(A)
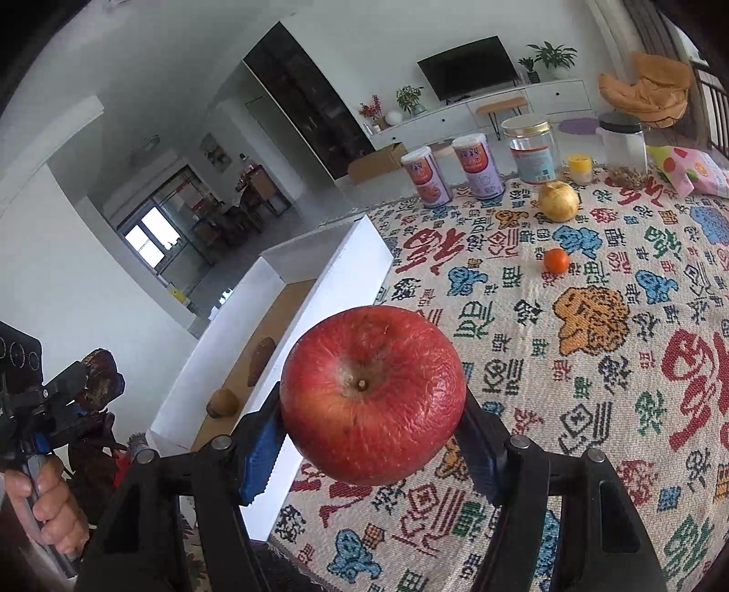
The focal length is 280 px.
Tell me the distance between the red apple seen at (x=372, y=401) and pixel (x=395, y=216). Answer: 58.7 cm
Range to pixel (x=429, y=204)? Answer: 54.1 cm
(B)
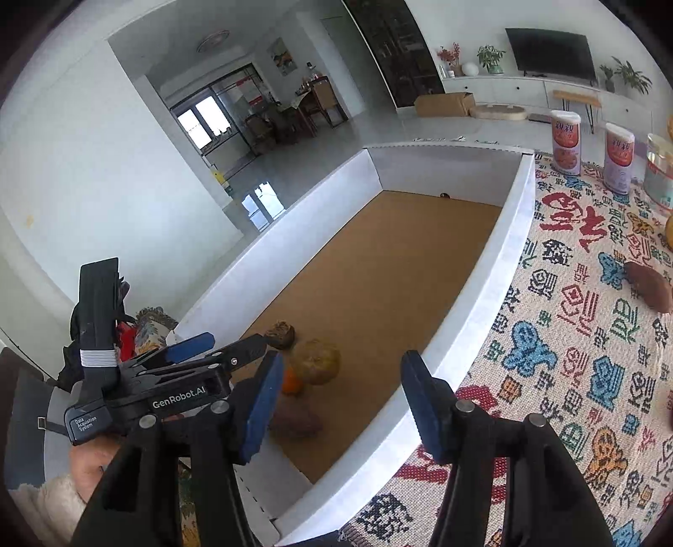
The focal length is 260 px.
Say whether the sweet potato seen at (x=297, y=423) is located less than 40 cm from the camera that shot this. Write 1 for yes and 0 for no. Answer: 1
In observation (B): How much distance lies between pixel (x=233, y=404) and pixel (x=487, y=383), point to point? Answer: 21.9 cm
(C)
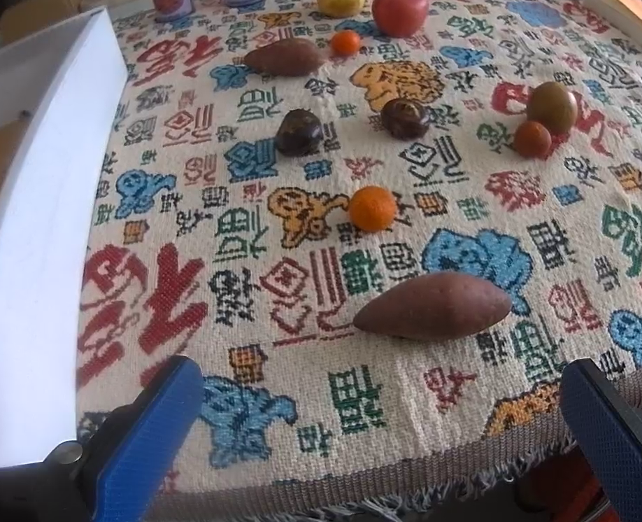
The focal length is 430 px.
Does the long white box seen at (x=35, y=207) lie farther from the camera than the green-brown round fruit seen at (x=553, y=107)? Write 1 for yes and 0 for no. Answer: 0
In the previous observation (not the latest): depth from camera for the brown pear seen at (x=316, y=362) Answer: 25.9 cm
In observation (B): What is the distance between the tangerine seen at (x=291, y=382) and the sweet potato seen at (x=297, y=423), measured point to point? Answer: 5.7 cm
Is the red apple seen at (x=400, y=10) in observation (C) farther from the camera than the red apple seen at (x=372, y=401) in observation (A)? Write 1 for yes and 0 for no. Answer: 1
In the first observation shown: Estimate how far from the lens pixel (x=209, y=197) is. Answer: 485.4 cm
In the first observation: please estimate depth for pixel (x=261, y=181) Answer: 382.0 cm
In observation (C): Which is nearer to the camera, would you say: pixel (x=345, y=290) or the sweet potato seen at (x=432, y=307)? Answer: the sweet potato seen at (x=432, y=307)
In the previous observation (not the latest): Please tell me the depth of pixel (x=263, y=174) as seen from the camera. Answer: 328.4 cm
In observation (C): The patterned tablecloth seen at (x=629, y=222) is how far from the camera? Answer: 27.7 cm
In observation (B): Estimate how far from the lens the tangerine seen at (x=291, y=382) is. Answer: 27.0 cm
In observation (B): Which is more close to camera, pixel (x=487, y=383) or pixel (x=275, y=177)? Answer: pixel (x=487, y=383)
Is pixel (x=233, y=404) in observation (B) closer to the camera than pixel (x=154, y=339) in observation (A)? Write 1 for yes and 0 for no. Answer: 1
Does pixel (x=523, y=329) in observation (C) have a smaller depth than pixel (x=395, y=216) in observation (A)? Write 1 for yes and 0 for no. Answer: 1
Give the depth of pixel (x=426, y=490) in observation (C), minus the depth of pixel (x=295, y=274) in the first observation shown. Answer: -39.5 cm
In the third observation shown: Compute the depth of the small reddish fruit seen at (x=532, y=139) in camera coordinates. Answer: 31.1 cm
